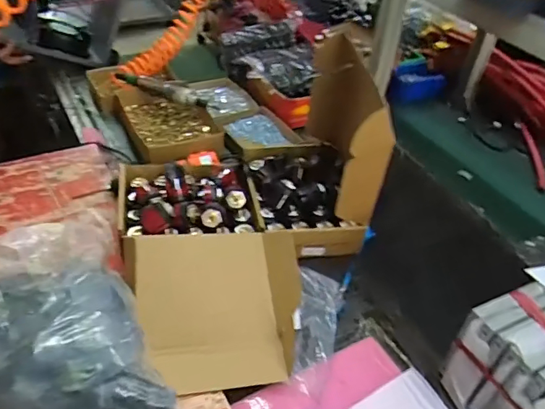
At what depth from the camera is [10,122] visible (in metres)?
2.348

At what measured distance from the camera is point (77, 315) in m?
0.600

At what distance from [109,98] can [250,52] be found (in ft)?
1.325

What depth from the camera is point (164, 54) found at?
1.366 m

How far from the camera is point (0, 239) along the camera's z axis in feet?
2.228

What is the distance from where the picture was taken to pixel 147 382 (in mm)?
592

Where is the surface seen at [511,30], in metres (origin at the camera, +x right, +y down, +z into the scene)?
(0.471, -0.342, 0.984)

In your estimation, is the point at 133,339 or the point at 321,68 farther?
the point at 321,68

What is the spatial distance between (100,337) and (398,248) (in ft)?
1.921

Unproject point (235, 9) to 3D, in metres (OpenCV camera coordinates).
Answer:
(-0.109, -0.568, 1.450)

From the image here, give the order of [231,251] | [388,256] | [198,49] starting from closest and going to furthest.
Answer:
[231,251] < [388,256] < [198,49]

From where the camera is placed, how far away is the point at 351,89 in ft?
3.028

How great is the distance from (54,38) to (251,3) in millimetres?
568

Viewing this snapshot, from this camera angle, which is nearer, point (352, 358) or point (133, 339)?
point (133, 339)

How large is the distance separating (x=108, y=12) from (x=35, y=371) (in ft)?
4.018

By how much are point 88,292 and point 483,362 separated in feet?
1.734

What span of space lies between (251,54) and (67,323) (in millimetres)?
972

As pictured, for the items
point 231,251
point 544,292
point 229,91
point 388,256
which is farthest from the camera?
point 229,91

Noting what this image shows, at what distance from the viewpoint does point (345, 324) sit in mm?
820

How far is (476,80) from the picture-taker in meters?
1.413

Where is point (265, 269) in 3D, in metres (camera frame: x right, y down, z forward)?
(-0.012, 0.108, 0.820)

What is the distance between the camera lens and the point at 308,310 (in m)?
0.773

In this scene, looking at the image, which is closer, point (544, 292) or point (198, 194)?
point (544, 292)
